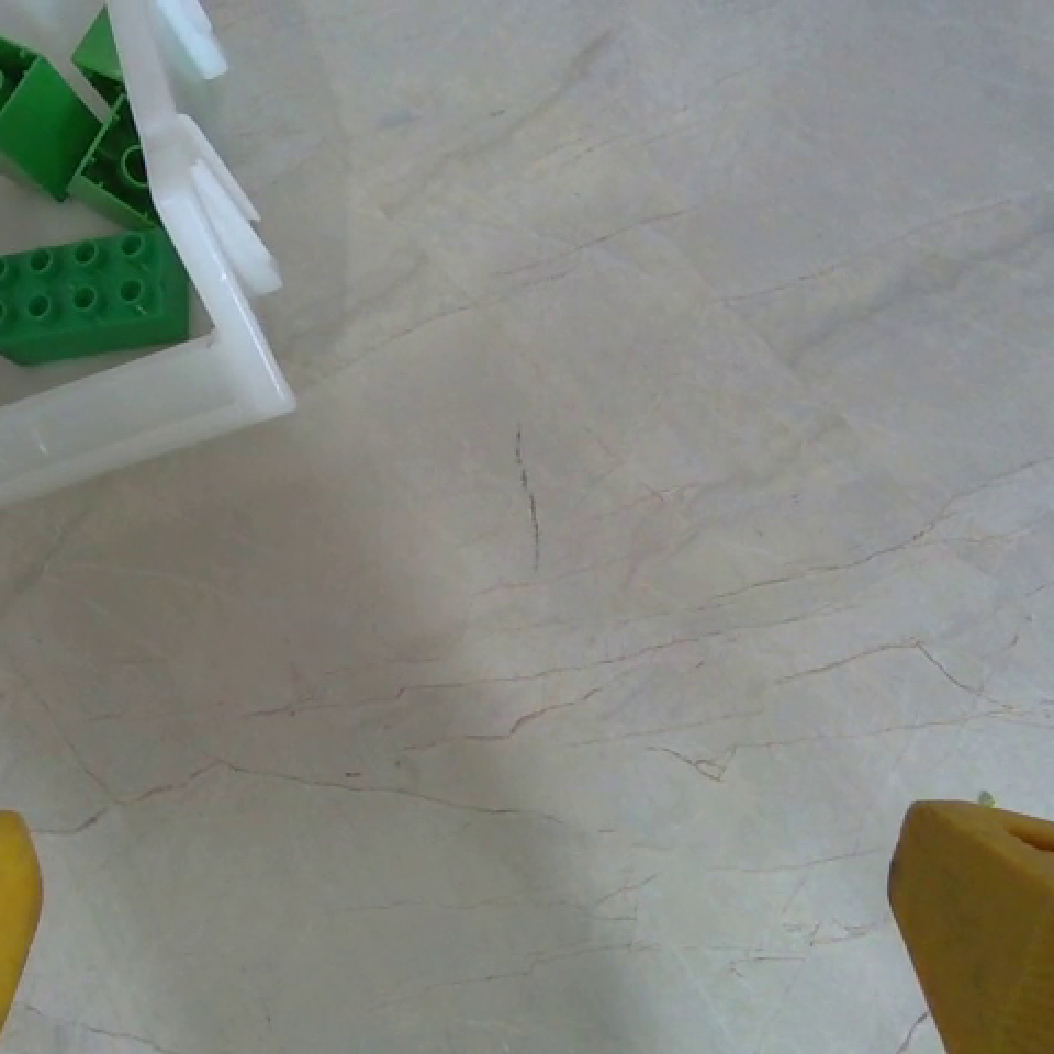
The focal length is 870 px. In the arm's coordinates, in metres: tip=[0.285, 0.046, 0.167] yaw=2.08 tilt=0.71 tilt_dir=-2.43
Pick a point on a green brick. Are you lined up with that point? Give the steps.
Green brick: at (110, 181)
Where the gripper would land if lowered vertically: (553, 781)
Error right in the image ≈ -0.134 m
Error up in the image ≈ 0.188 m
Image right, in the arm's axes = (cos(yaw), sin(yaw)) = (cos(2.08), sin(2.08)) = (-0.487, 0.873)
Image up, in the arm's axes = (-sin(yaw), cos(yaw)) = (-0.873, -0.487)
Move = error right × image right + error up × image up = -0.134 × (-0.487, 0.873) + 0.188 × (-0.873, -0.487) = (-0.099, -0.209) m
Goal = tip + move = (0.285, 0.046) + (-0.099, -0.209) = (0.186, -0.163) m
Length of the move = √((-0.099)² + (-0.209)²) = 0.231 m
Lined up (within 0.02 m)? 0.231 ≥ 0.02, so no
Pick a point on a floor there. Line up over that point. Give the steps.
Floor there: at (499, 701)
Where the gripper would land if lowered vertically: (553, 781)
Error right in the image ≈ -0.015 m
Error up in the image ≈ 0.022 m
Image right, in the arm's axes = (cos(yaw), sin(yaw)) = (cos(2.08), sin(2.08)) = (-0.487, 0.873)
Image up, in the arm's axes = (-sin(yaw), cos(yaw)) = (-0.873, -0.487)
Move = error right × image right + error up × image up = -0.015 × (-0.487, 0.873) + 0.022 × (-0.873, -0.487) = (-0.012, -0.024) m
Goal = tip + move = (0.285, 0.046) + (-0.012, -0.024) = (0.273, 0.022) m
Length of the move = √((-0.012)² + (-0.024)²) = 0.027 m
Already lined up (within 0.02 m)? 0.027 ≥ 0.02, so no
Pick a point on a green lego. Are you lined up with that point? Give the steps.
Green lego: at (99, 295)
Where the gripper would land if lowered vertically: (553, 781)
Error right in the image ≈ -0.136 m
Error up in the image ≈ 0.149 m
Image right, in the arm's axes = (cos(yaw), sin(yaw)) = (cos(2.08), sin(2.08)) = (-0.487, 0.873)
Image up, in the arm's axes = (-sin(yaw), cos(yaw)) = (-0.873, -0.487)
Move = error right × image right + error up × image up = -0.136 × (-0.487, 0.873) + 0.149 × (-0.873, -0.487) = (-0.064, -0.191) m
Goal = tip + move = (0.285, 0.046) + (-0.064, -0.191) = (0.221, -0.145) m
Length of the move = √((-0.064)² + (-0.191)²) = 0.201 m
Lined up (within 0.02 m)? 0.201 ≥ 0.02, so no
